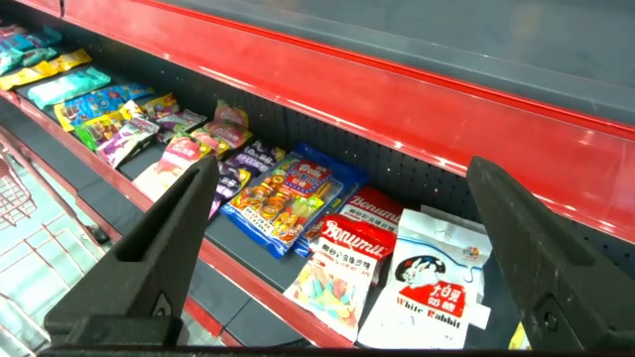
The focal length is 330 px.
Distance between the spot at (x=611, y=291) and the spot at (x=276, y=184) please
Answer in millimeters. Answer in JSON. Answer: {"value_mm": 595}
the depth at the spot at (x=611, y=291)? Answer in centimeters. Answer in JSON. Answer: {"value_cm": 7.0}
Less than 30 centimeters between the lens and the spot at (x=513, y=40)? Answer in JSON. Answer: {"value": true}
